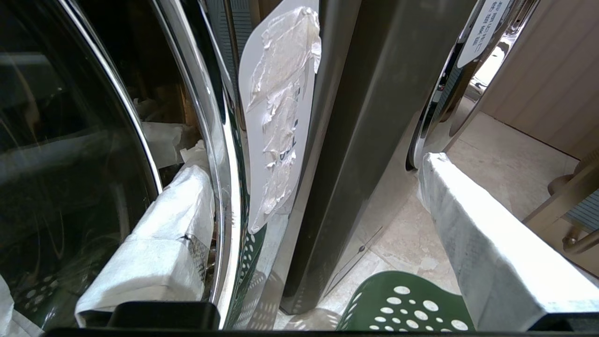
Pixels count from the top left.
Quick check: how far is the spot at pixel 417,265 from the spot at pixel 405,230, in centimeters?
I'd say 11.1 cm.
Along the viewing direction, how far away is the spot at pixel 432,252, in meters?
About 0.817 m from the camera.
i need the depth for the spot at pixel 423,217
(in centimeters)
Its depth is about 90.7 cm.
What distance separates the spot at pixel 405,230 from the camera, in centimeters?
86.2 cm from the camera.
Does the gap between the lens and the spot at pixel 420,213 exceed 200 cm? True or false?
False.
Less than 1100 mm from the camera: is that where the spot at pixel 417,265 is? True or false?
True.
